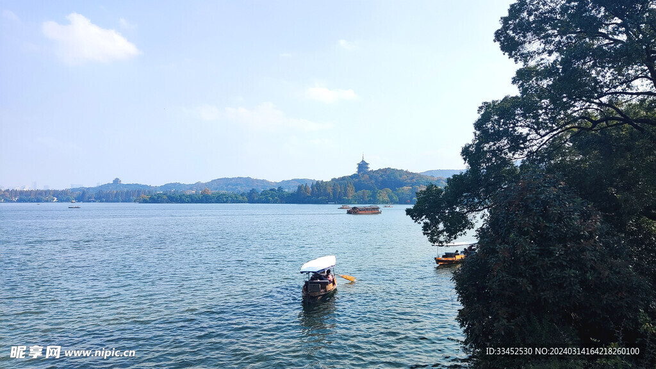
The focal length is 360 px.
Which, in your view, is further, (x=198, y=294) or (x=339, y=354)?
(x=198, y=294)

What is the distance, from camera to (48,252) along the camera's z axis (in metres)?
52.7

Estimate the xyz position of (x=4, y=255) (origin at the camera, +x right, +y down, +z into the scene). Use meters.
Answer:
(-44.96, 9.94, 50.00)

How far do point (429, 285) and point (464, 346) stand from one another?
14.5 meters

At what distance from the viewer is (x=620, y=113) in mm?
18031

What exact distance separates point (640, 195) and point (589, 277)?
19.0ft

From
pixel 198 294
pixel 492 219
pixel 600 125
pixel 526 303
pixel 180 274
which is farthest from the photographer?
pixel 180 274

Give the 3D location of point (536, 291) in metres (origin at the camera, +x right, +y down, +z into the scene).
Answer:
(7.84, 4.01, 13.52)

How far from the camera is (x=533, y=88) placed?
2070 centimetres

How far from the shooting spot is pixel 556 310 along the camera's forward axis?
13531 mm

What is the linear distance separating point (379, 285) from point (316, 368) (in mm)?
17054

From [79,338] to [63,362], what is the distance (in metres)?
3.12

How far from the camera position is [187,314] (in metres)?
25.4

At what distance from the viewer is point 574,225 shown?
13828 mm

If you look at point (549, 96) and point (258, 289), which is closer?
point (549, 96)

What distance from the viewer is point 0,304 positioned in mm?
27828

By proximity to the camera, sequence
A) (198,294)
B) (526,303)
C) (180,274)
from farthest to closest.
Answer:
1. (180,274)
2. (198,294)
3. (526,303)

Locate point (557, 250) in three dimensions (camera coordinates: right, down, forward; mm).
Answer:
(8580, 2453, 13430)

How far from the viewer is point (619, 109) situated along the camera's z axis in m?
18.8

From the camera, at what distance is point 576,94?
1812 centimetres

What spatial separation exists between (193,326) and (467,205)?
19.1m

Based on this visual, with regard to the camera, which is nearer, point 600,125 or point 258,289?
point 600,125

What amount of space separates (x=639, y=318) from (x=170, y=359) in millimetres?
20501
